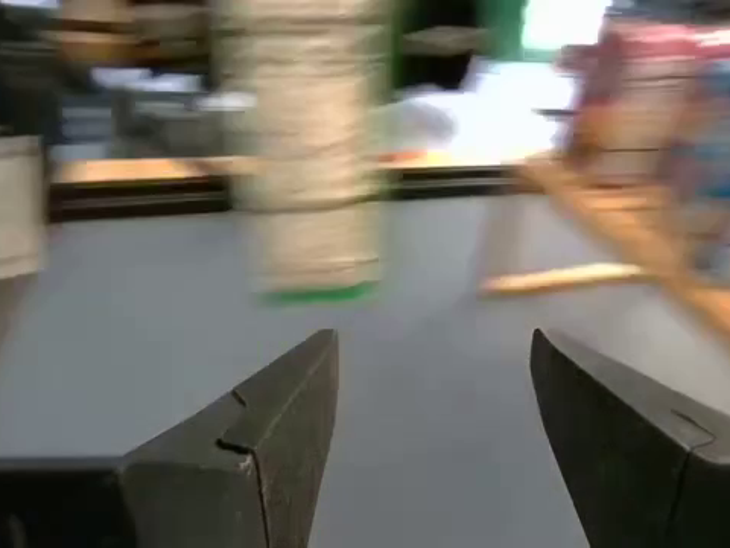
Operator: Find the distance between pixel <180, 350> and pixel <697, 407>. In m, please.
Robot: 0.444m
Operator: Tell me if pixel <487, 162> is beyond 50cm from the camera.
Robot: Yes
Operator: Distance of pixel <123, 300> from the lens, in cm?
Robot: 50.3cm
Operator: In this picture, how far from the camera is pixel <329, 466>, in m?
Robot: 0.372m
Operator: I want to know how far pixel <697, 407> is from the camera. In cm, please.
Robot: 6.8cm
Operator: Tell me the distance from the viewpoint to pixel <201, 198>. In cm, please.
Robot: 66.2cm
